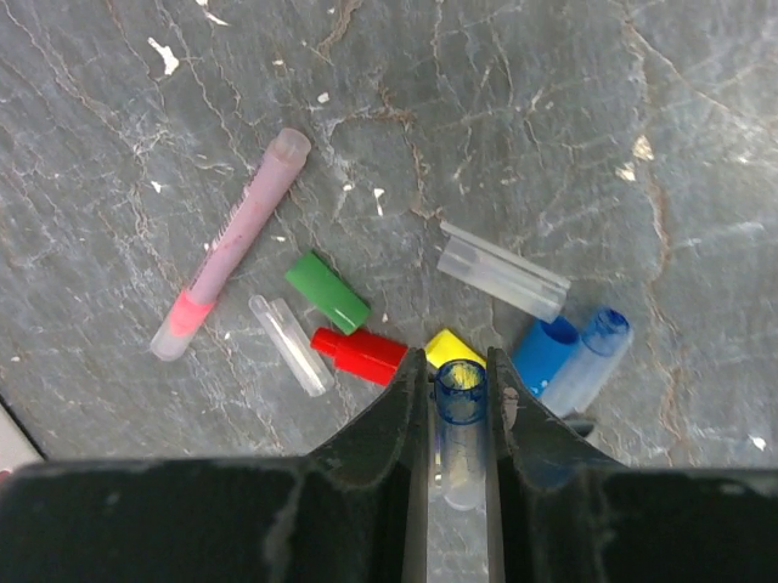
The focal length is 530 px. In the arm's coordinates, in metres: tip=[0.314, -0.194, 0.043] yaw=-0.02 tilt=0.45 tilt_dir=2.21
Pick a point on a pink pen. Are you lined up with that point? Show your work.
Pink pen: at (288, 151)
Spot straight below the gripper: (486, 302)
Error right in the picture ≈ -0.058 m
Error up in the picture ≈ 0.050 m
Picture right, in the arm's axes = (cos(yaw), sin(yaw)) = (cos(-0.02), sin(-0.02)) = (1.000, -0.020)
Picture up, in the arm's axes = (-sin(yaw), cos(yaw)) = (0.020, 1.000)
Move = error right * picture right + error up * picture up = -0.058 * (1.000, -0.020) + 0.050 * (0.020, 1.000) = (-0.057, 0.051) m
New position = tip + move = (0.314, -0.194) + (-0.057, 0.051) = (0.257, -0.143) m
Distance to move = sqrt((-0.057)^2 + 0.051^2) = 0.076 m
Lined up (within 0.02 m)? 0.076 >= 0.02, so no
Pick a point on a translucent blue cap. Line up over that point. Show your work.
Translucent blue cap: at (607, 337)
Spot straight below the gripper: (486, 302)
Error right in the picture ≈ 0.039 m
Error up in the picture ≈ 0.000 m
Picture right, in the arm's axes = (cos(yaw), sin(yaw)) = (cos(-0.02), sin(-0.02)) = (1.000, -0.020)
Picture up, in the arm's axes = (-sin(yaw), cos(yaw)) = (0.020, 1.000)
Move = error right * picture right + error up * picture up = 0.039 * (1.000, -0.020) + 0.000 * (0.020, 1.000) = (0.039, -0.001) m
New position = tip + move = (0.314, -0.194) + (0.039, -0.001) = (0.353, -0.195) m
Distance to move = sqrt(0.039^2 + (-0.001)^2) = 0.039 m
Lined up before the move (within 0.02 m)? 0.039 >= 0.02, so no
